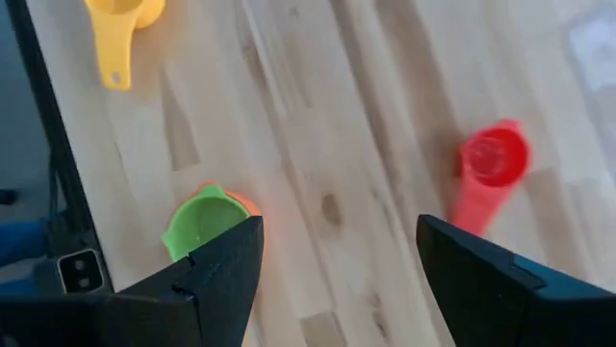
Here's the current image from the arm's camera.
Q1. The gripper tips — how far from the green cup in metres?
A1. 0.227 metres

